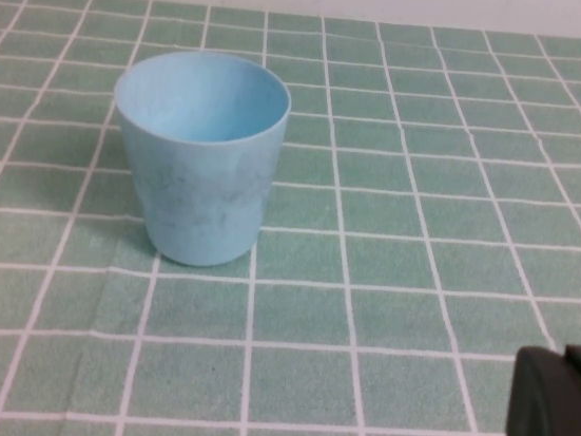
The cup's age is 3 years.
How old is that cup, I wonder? The cup is 3 years old.
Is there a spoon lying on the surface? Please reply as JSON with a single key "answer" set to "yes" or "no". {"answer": "no"}
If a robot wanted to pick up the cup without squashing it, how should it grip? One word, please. Gently
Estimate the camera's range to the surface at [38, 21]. 0.53 metres or so.
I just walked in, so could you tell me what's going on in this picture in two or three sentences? A light-blue cup stands upright on a green surface marked with a grid of pale lines, like tiles. Part of a dark object, probably the gripper, shows at the lower right corner. The rest of the surface in view is clear.
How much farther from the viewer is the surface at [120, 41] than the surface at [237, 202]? by 0.22 metres
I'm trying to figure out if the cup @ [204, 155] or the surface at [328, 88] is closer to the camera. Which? I'd say the cup @ [204, 155].
